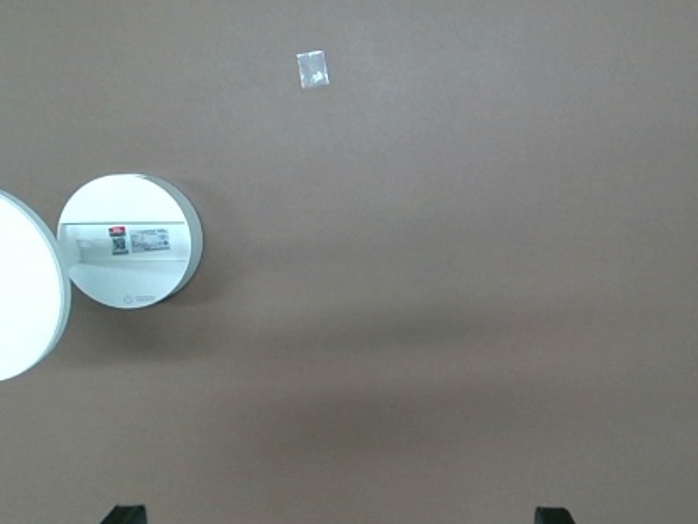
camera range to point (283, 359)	62.2 cm.
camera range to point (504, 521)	63.1 cm.
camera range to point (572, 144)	58.1 cm.
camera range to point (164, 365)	62.9 cm.
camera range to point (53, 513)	65.6 cm.
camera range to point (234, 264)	61.2 cm.
